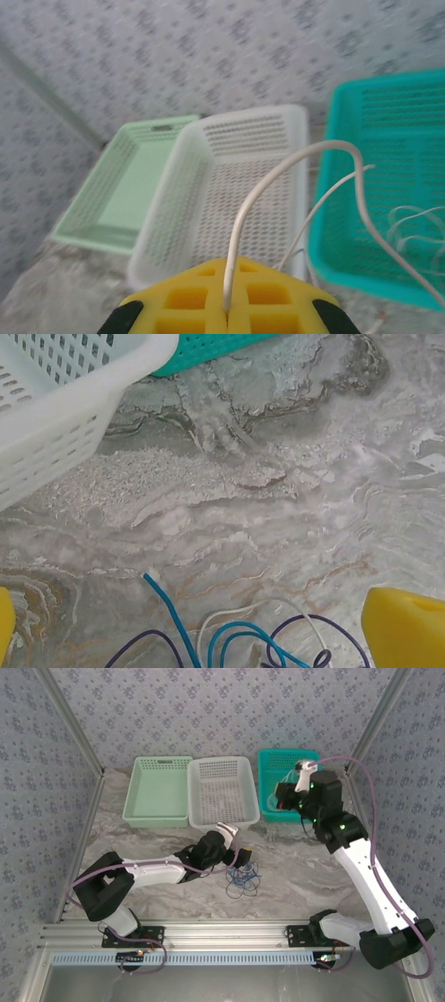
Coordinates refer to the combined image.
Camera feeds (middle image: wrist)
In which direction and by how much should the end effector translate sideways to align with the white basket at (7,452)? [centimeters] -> left 5.9cm
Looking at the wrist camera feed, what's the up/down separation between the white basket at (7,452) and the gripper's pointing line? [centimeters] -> up 2.9cm
